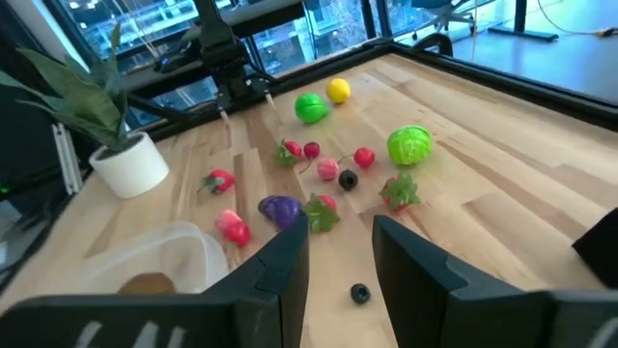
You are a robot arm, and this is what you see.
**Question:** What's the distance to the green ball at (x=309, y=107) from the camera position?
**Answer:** 0.524 m from the camera.

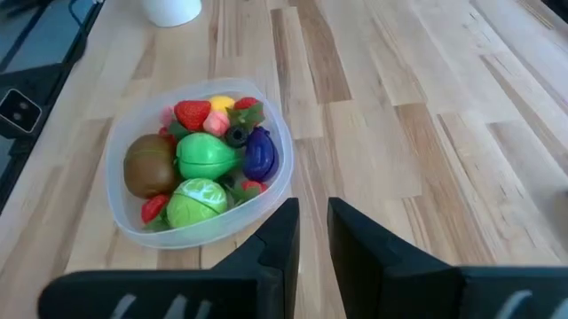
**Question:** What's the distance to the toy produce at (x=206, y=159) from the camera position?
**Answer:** 0.271 m from the camera.

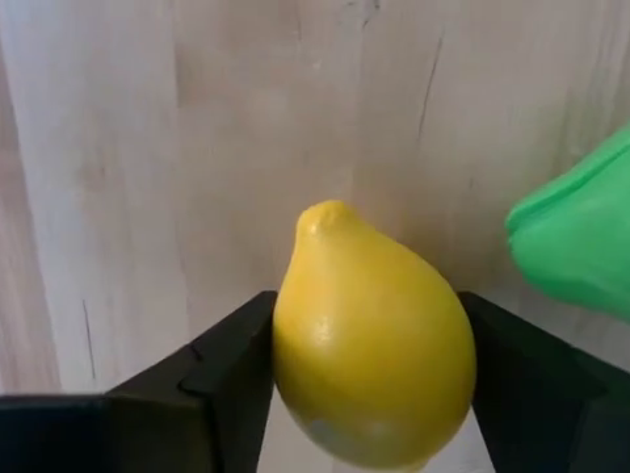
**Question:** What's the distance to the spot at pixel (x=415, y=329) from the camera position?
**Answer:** 0.079 m from the camera.

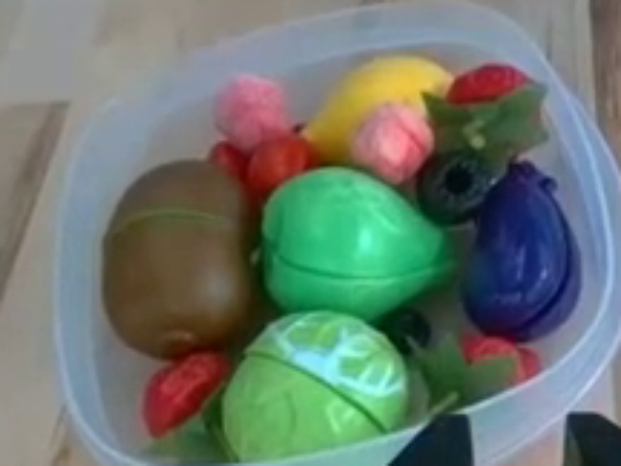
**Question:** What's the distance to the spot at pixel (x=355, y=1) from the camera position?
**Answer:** 0.419 m from the camera.

